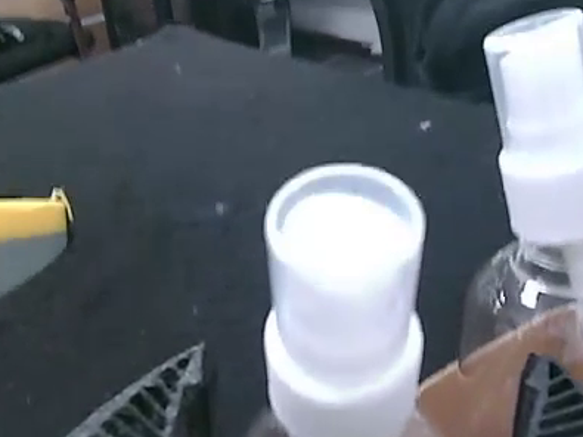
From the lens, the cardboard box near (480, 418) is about 7.6 in away.
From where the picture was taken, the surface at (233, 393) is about 10.1 in away.
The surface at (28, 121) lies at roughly 19.3 in from the camera.
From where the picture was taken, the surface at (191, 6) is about 75.8 in away.
